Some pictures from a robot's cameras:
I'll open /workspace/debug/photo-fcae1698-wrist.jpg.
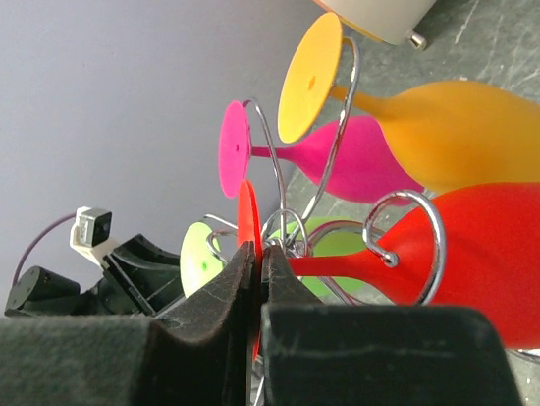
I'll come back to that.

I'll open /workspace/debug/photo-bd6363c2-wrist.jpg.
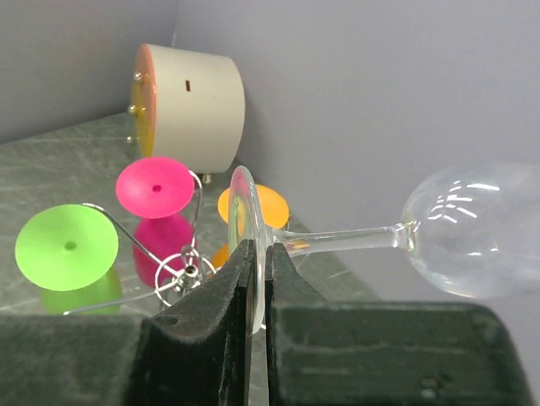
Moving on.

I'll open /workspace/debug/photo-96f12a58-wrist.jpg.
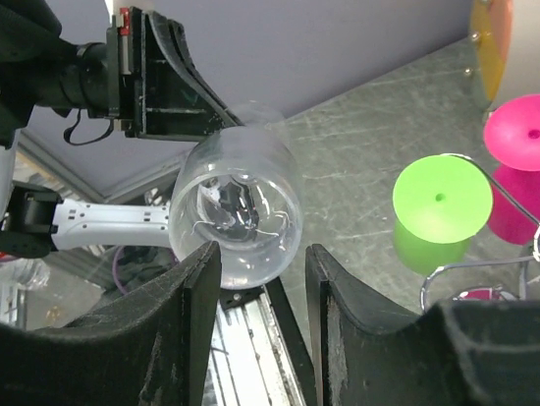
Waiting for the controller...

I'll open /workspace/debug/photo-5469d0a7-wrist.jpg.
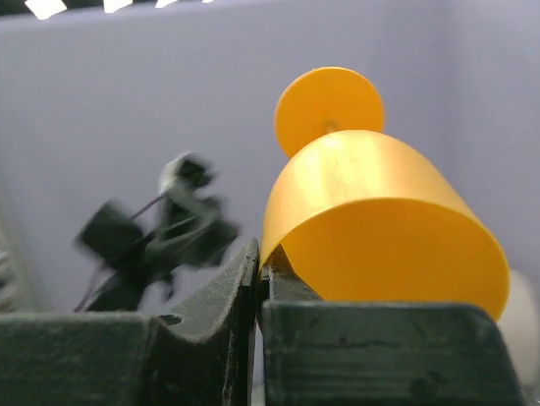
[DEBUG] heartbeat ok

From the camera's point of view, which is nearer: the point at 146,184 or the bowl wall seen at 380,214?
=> The bowl wall seen at 380,214.
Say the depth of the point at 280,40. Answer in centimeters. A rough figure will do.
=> Maybe 79 cm.
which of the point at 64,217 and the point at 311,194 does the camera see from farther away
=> The point at 64,217 is the farther one.
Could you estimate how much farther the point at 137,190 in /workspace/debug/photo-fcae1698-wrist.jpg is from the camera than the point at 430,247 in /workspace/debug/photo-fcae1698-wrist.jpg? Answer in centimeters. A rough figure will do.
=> I'd say 64 cm.
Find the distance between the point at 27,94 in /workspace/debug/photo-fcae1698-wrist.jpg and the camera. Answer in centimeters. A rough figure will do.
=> It's about 66 cm away.
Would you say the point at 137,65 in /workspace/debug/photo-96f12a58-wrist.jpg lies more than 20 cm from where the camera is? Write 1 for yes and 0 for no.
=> 1
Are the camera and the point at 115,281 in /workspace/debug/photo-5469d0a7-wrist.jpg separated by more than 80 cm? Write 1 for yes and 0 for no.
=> 0
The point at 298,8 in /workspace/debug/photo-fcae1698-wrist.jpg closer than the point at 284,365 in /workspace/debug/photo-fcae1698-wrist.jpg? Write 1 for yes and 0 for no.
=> 0
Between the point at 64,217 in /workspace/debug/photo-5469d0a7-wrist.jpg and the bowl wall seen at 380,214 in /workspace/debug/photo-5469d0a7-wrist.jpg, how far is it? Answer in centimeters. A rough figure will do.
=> Best guess: 76 cm.
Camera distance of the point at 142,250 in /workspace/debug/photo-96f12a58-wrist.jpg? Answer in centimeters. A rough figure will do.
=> About 80 cm from the camera.
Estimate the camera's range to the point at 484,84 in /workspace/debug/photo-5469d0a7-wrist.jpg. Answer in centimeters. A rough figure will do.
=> Depth: 80 cm.
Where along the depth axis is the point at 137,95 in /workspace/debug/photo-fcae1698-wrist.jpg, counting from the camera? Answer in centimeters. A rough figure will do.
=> The depth is 72 cm.
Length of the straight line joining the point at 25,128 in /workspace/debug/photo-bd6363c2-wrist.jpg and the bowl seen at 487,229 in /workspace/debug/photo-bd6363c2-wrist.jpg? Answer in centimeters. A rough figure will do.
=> Around 89 cm.
